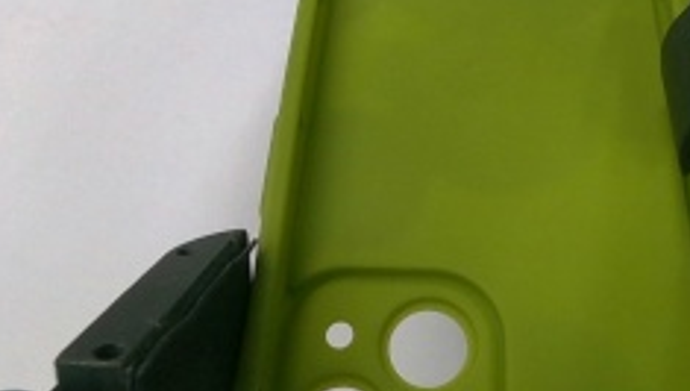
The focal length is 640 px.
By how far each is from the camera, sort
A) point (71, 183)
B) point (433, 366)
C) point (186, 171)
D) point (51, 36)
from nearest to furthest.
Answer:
point (433, 366) → point (186, 171) → point (71, 183) → point (51, 36)

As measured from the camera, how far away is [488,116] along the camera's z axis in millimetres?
103

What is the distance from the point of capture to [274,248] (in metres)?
0.092

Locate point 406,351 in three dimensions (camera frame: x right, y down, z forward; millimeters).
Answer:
(20, 49, 197)

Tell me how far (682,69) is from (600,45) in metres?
0.026

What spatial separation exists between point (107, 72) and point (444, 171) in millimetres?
238

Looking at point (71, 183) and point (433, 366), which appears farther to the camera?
point (71, 183)

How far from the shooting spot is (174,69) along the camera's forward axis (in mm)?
282

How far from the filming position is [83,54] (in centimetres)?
30.9

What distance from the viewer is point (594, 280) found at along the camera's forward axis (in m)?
0.087

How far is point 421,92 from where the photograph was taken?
0.108 meters

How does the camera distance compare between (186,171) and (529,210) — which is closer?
(529,210)

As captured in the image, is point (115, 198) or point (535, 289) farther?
point (115, 198)

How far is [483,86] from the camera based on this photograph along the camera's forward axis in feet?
0.350

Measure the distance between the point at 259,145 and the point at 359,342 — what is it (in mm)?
169

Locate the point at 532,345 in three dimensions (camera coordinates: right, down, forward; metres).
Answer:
(0.026, 0.020, 0.083)

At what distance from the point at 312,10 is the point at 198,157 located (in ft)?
0.515

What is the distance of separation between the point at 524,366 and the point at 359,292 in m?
0.025

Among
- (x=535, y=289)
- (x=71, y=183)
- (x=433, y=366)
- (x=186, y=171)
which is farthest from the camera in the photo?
(x=71, y=183)

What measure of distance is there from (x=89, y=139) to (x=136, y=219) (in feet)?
0.164

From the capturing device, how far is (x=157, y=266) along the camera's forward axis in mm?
86

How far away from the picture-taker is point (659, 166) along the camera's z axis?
94mm

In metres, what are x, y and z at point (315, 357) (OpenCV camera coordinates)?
(-0.004, 0.022, 0.088)
